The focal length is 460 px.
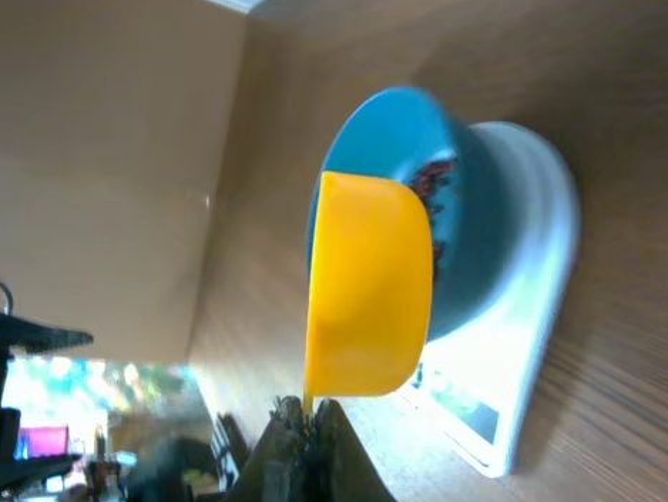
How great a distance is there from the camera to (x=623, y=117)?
267mm

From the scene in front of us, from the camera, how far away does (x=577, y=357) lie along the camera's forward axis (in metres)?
0.272

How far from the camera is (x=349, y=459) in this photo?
0.066 meters

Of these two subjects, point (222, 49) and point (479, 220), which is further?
point (222, 49)

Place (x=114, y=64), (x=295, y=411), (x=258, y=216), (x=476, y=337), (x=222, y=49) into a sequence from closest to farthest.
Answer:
1. (x=295, y=411)
2. (x=476, y=337)
3. (x=258, y=216)
4. (x=114, y=64)
5. (x=222, y=49)

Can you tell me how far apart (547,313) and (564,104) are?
0.135m

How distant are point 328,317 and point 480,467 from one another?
0.871 feet

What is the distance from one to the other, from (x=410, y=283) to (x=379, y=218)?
0.015m

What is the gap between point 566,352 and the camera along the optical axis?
0.279 meters

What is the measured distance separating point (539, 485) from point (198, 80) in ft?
3.144

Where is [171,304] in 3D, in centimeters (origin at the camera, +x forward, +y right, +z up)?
(104.6, -37.3, -12.3)

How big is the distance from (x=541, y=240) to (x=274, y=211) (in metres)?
0.506

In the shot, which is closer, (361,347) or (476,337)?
(361,347)

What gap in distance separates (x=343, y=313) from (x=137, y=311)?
1.027 metres

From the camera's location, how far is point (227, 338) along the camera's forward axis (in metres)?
0.845

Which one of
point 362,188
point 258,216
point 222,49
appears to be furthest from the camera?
point 222,49

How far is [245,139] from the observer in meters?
0.906

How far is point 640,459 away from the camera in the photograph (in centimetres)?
23.7

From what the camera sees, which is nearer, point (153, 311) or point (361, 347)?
point (361, 347)

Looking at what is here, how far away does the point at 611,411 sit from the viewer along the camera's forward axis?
0.251m

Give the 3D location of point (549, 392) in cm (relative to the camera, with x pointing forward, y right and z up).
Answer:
(28.4, 13.0, -8.6)

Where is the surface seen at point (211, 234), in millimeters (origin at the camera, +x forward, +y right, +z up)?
(1048, -281, 37)

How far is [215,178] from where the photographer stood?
3.404 feet
